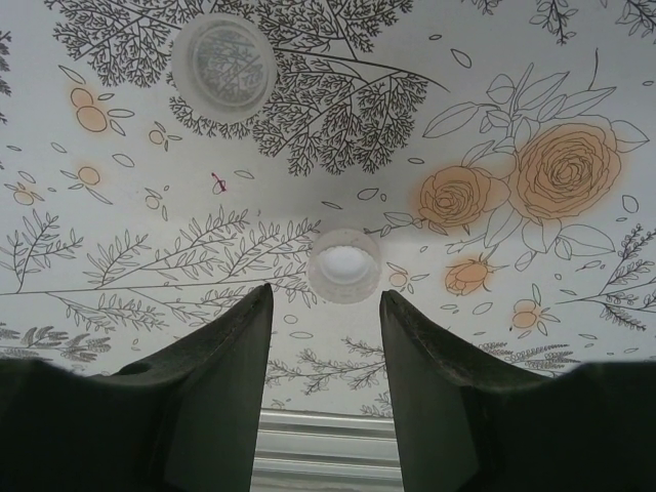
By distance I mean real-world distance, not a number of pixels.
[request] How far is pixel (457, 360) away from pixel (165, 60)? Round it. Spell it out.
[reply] Thirteen centimetres.
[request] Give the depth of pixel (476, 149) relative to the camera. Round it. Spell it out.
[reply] Fifteen centimetres.
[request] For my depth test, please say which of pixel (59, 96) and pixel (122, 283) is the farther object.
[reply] Pixel (122, 283).
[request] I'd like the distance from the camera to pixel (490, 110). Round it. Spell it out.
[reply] Fourteen centimetres.
